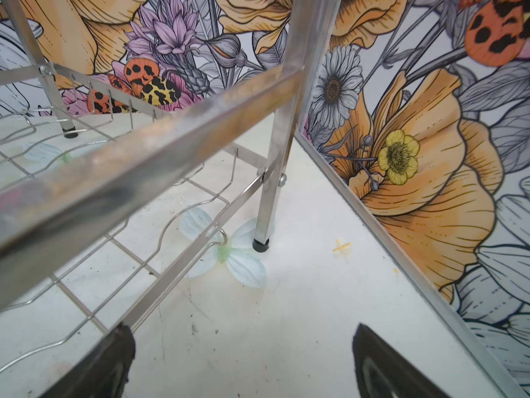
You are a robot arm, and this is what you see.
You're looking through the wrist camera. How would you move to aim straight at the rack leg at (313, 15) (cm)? Translate 3.3cm right and 11.5cm up.
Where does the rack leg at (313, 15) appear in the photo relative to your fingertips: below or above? The rack leg at (313, 15) appears above the fingertips in the photo.
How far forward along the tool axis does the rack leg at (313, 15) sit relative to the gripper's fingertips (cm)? The rack leg at (313, 15): 6.3cm.
